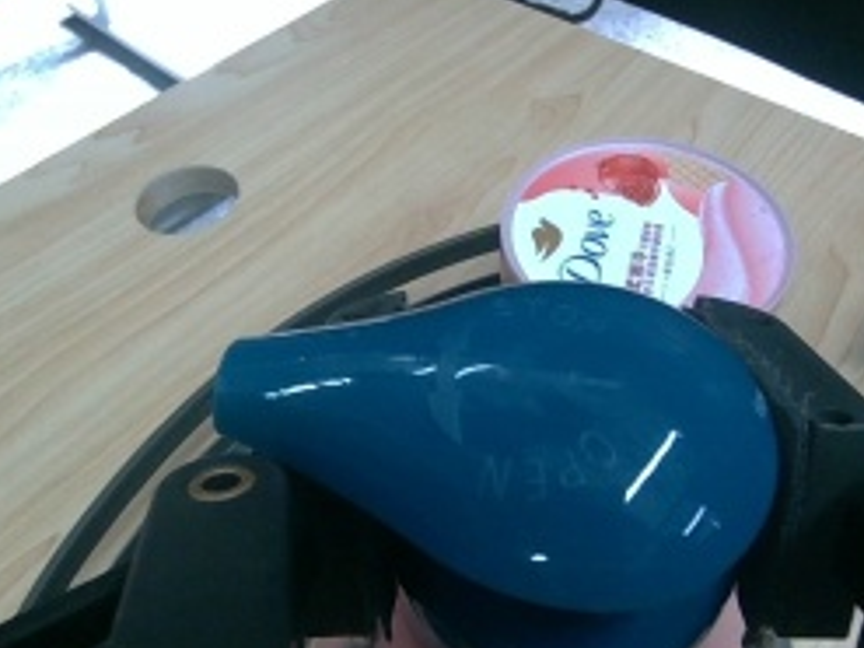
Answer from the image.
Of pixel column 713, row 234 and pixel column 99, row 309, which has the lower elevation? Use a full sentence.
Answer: The one that's lower is pixel column 99, row 309.
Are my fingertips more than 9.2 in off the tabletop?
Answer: no
